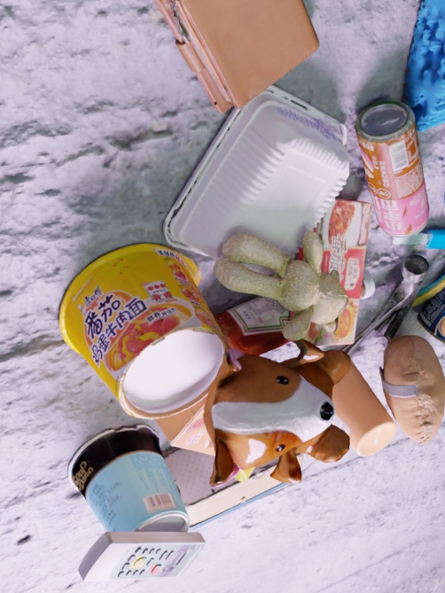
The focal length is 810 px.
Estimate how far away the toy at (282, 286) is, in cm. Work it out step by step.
Edges: (215, 277), (338, 277)
True size: about 11.4 cm
Apparent size = 338 - 215 = 123 px
Depth = focal length * true size / apparent size = 810 * 11.4 / 123 = 75.1 cm
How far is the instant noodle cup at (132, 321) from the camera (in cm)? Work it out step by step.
Edges: (92, 261), (206, 390)
True size: about 15.8 cm
Apparent size = sqrt((206 - 92)^2 + (390 - 261)^2) = 172 px
Depth = focal length * true size / apparent size = 810 * 15.8 / 172 = 74.4 cm
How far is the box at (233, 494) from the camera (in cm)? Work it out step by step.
Edges: (190, 526), (286, 484)
True size: about 12.6 cm
Apparent size = sqrt((286 - 190)^2 + (526 - 484)^2) = 105 px
Depth = focal length * true size / apparent size = 810 * 12.6 / 105 = 97.2 cm
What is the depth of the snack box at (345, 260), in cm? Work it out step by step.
Edges: (352, 200), (335, 347)
True size: about 15.4 cm
Apparent size = sqrt((352 - 335)^2 + (347 - 200)^2) = 148 px
Depth = focal length * true size / apparent size = 810 * 15.4 / 148 = 84.3 cm
